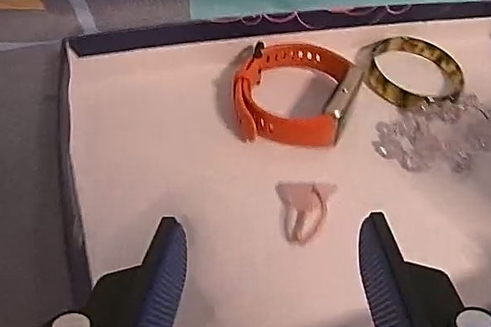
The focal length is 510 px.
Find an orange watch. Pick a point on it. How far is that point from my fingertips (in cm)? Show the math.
Where the fingertips would meet: pixel (269, 232), depth ≈ 13.1 cm
Orange watch: pixel (318, 132), depth ≈ 23.7 cm
Ahead = object depth - fingertip depth = 23.7 - 13.1 = 10.6 cm
Right of the fingertips ≈ 2.3 cm
Down from the fingertips ≈ -2.0 cm
Straight-line distance = √(ahead² + right² + down²) = √(10.6² + 2.3² + (-2.0)²) = 11.0 cm
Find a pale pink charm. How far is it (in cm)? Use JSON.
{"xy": [305, 199], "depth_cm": 22.1}
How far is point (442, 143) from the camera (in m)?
0.257
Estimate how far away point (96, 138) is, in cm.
23.3
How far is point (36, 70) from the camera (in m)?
0.261
